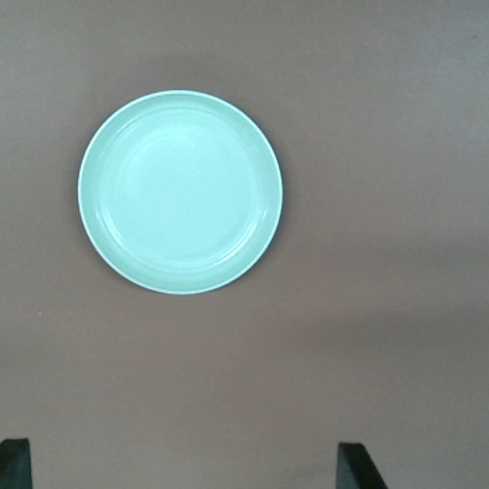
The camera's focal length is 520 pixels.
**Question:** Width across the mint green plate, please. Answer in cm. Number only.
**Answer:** 19.9

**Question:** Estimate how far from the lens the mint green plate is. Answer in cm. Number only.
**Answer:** 52.4

